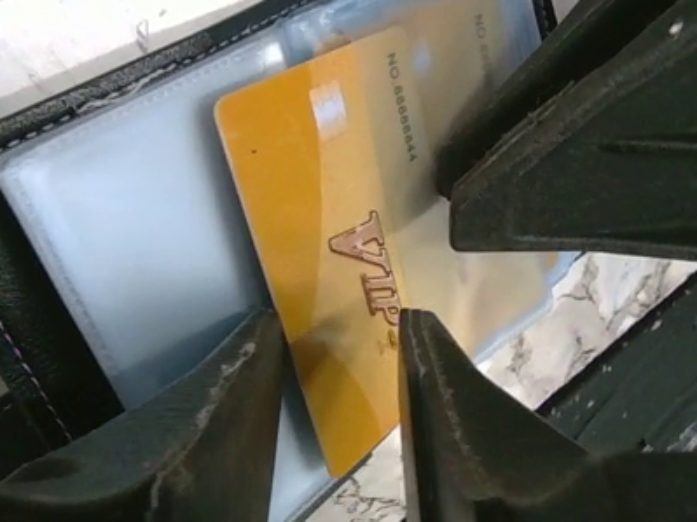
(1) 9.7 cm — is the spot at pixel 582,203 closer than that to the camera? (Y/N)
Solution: N.
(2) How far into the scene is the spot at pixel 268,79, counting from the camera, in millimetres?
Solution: 140 mm.
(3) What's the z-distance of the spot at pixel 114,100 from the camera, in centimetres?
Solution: 13.1 cm.
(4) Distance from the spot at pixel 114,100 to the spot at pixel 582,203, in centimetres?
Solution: 9.2 cm.
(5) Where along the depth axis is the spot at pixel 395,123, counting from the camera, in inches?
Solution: 6.4 in.
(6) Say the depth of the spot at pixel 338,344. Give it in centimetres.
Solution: 16.1 cm.
